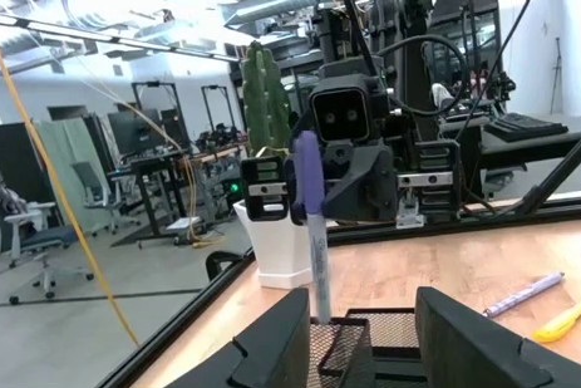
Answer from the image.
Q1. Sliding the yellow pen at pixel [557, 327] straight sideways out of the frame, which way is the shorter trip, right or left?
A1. right

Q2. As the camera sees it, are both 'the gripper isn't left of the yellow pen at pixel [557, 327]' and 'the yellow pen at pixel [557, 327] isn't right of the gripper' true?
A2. no

